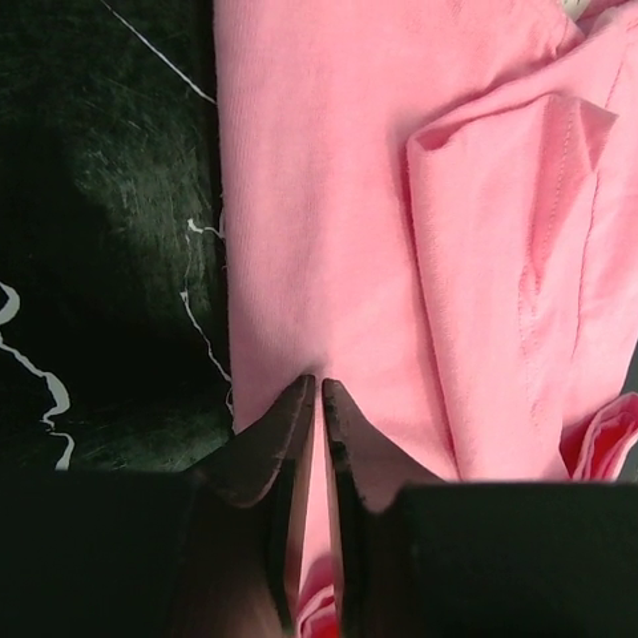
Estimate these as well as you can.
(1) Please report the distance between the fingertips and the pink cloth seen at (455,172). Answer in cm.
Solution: From the fingertips, the distance to the pink cloth comes to 7.6 cm.
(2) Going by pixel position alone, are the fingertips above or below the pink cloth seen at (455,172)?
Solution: The fingertips appear below the pink cloth seen at (455,172) in the photo.
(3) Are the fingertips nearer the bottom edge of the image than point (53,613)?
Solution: No.
